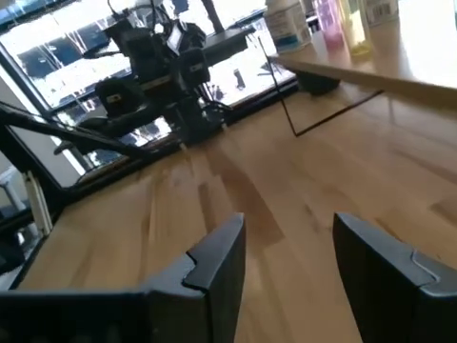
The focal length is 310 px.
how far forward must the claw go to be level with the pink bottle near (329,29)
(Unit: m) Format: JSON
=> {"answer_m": 0.305}
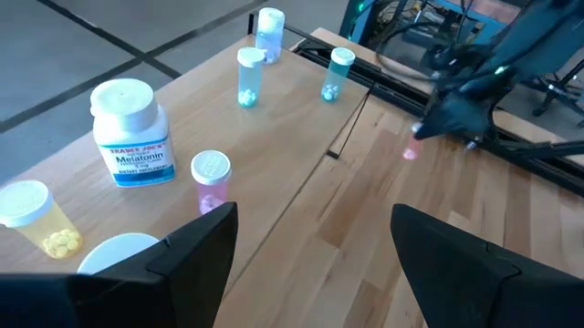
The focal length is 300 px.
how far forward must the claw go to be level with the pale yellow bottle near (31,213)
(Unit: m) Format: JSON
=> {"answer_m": 0.046}
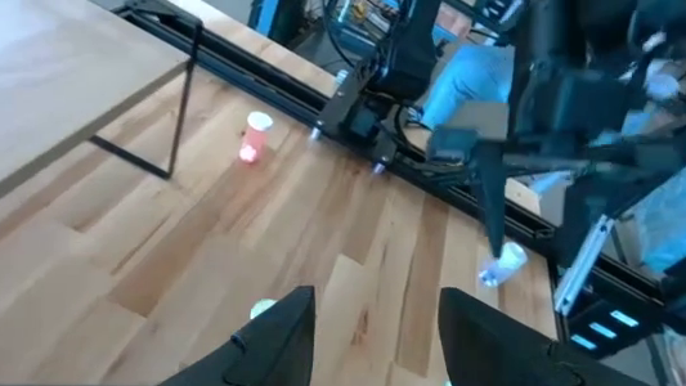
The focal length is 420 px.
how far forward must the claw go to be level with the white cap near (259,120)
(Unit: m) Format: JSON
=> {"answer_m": 0.406}
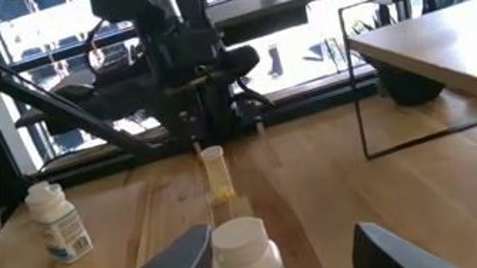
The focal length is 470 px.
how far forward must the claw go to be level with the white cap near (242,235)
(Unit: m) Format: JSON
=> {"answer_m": 0.186}
